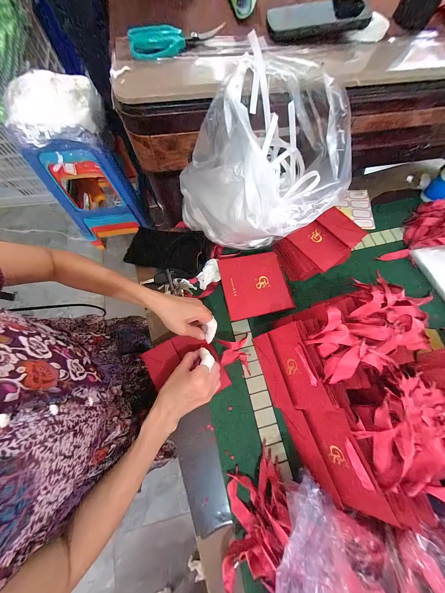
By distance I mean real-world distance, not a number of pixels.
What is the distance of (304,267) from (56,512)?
21.69 inches

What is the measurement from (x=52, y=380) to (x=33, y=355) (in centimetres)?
3.8

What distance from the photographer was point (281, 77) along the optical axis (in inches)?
11.52

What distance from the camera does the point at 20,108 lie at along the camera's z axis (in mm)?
561

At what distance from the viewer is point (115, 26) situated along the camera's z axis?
0.671 metres

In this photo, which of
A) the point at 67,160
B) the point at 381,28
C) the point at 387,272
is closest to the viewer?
the point at 381,28

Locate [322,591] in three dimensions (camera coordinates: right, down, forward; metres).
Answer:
(0.126, 0.371, 0.239)

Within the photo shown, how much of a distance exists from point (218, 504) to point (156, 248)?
529mm

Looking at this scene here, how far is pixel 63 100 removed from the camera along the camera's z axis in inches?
22.69

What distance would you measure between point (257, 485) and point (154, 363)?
11.28 inches

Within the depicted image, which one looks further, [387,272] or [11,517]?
[387,272]

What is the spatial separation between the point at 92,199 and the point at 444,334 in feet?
5.074

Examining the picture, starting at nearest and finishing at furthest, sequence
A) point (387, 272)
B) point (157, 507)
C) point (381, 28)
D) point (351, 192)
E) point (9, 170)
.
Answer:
1. point (381, 28)
2. point (387, 272)
3. point (351, 192)
4. point (157, 507)
5. point (9, 170)

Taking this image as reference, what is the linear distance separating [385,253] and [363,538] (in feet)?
1.825

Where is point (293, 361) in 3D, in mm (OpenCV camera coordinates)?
(124, 114, 332)

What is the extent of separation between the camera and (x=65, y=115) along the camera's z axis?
56.8 cm

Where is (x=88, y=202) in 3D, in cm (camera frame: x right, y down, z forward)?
(-75.9, -53.4, 108.4)

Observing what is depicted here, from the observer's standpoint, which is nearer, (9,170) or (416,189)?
(416,189)

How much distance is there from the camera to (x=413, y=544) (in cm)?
25.4

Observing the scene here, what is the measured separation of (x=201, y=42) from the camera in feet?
1.000

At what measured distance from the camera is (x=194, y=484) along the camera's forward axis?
0.348m

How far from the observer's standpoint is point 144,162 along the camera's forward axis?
0.369 meters

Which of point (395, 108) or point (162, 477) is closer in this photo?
point (395, 108)
